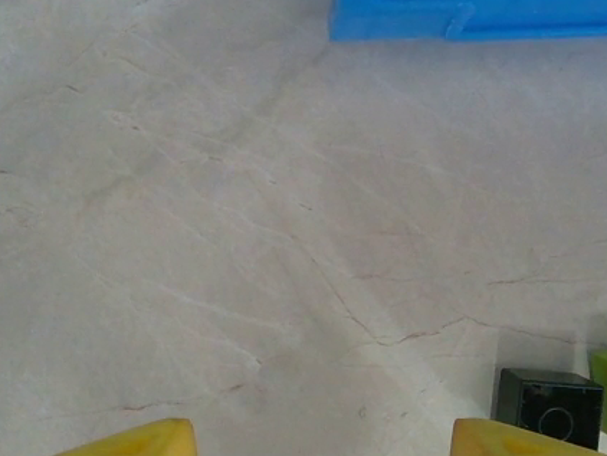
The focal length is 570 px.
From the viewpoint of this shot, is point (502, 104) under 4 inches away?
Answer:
nope
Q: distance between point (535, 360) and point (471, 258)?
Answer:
Measured in 3D, the distance from point (535, 360) to point (471, 258) is 1.9 inches.
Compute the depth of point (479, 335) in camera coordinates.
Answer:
Point (479, 335) appears at a camera distance of 8.7 inches.
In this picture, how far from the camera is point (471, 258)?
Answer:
The camera sees point (471, 258) at a depth of 8.7 inches.
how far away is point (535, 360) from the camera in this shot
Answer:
Point (535, 360) has a depth from the camera of 8.7 inches.
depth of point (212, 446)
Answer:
The camera is separated from point (212, 446) by 8.5 inches.
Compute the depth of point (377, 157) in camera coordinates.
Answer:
Along the camera's viewing axis, point (377, 157) is 8.6 inches out.
